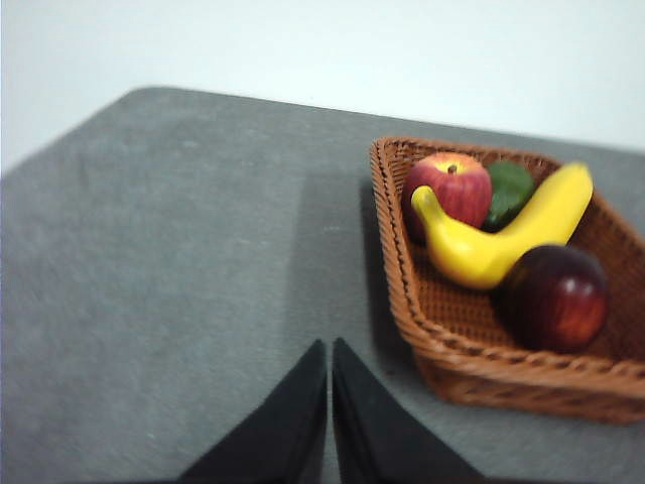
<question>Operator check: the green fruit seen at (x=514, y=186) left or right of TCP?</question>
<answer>right</answer>
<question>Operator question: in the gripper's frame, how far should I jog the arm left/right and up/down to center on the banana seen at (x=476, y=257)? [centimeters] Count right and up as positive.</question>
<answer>(10, -5)</answer>
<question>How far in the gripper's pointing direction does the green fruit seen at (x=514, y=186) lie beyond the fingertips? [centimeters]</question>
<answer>28</answer>
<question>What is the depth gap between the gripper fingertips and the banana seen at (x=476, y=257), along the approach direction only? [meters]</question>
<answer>0.18</answer>
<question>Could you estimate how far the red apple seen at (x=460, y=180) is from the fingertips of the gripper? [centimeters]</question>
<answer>25</answer>
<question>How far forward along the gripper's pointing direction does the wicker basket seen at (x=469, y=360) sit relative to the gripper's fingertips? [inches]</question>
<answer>3</answer>
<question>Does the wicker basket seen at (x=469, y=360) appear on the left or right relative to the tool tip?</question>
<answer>right</answer>
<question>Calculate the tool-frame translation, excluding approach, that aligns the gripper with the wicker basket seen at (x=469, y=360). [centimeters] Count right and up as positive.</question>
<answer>(6, -5)</answer>
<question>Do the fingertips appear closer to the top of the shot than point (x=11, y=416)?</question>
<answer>yes</answer>
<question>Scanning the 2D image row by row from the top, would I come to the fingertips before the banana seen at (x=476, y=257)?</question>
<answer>no</answer>
